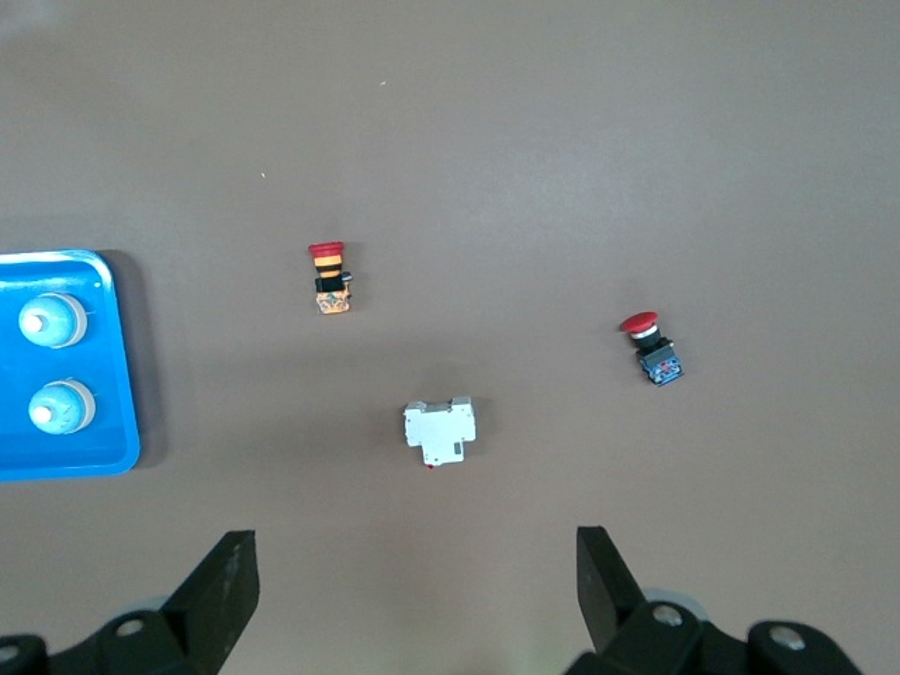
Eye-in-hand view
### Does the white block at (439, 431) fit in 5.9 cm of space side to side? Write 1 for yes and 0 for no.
0

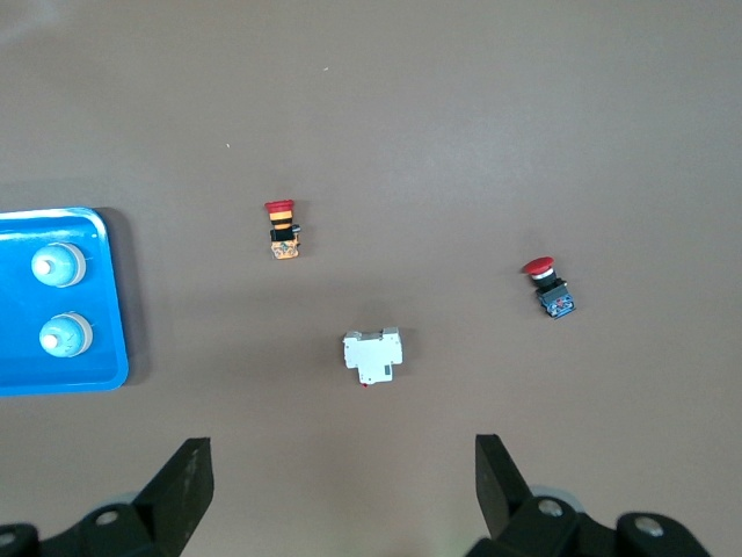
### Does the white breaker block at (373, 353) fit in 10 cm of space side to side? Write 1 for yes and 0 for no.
1

